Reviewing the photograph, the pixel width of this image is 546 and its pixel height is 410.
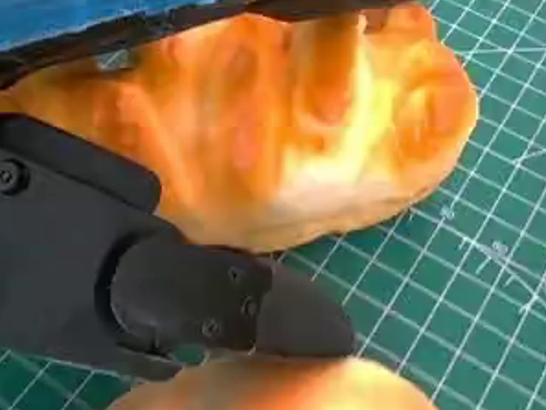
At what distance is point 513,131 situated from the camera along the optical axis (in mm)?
205

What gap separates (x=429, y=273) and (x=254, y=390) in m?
0.074

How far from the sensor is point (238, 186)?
0.137 meters

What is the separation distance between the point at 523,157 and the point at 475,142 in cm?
1.4

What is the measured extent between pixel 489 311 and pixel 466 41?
0.301ft

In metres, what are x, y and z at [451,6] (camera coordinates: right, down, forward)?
(0.058, -0.065, 0.232)

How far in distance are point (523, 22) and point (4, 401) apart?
7.33 inches

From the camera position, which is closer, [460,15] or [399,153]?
[399,153]

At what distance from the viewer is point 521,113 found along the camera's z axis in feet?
0.686

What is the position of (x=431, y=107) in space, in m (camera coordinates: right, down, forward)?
(0.033, -0.021, 0.152)

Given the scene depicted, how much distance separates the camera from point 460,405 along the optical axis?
164mm

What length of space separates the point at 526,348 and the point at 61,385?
0.109 meters

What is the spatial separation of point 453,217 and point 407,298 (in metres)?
0.027

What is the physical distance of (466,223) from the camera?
18.9cm

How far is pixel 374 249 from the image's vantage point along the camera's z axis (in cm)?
18.4

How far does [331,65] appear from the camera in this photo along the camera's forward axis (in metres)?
0.142

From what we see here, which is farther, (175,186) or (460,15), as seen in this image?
(460,15)

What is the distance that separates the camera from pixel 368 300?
0.177 m

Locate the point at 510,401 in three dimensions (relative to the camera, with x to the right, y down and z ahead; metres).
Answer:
(0.054, 0.045, 0.164)

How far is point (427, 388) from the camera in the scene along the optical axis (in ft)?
0.543
